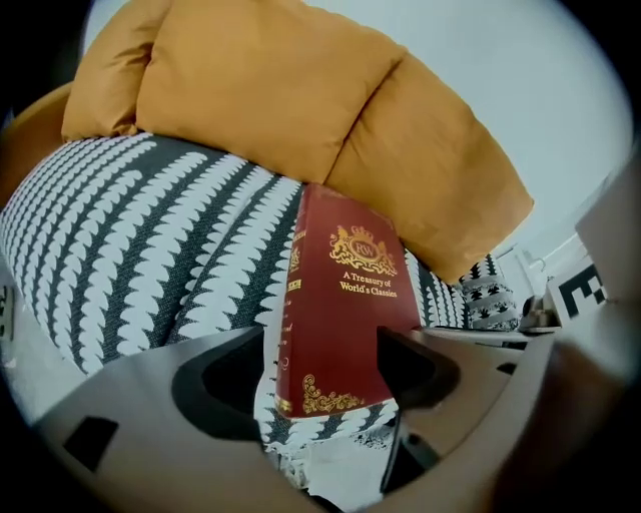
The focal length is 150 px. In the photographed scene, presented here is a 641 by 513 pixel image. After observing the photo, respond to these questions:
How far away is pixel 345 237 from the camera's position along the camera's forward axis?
7.44 inches

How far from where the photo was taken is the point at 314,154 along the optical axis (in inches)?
10.06

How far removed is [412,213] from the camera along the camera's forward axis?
0.985ft

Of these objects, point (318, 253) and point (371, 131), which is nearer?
point (318, 253)

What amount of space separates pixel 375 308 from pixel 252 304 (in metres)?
0.133

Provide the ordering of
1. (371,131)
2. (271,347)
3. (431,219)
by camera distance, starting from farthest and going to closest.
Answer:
(431,219) > (371,131) > (271,347)

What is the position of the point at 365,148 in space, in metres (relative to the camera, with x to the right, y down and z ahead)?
(0.085, -0.217, 0.265)

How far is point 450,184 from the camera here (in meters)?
0.236

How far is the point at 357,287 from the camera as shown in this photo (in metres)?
0.159

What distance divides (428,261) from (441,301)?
0.375ft

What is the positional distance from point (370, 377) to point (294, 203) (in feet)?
0.886

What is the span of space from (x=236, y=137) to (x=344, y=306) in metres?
0.331

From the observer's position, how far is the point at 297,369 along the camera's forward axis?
0.322 feet

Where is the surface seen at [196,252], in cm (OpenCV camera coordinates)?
(-14.7, -0.2, 14.7)

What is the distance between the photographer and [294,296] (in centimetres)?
13.0

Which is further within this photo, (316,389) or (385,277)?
(385,277)

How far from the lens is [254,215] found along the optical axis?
21.0 centimetres

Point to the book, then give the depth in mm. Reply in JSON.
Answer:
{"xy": [345, 311], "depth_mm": 141}
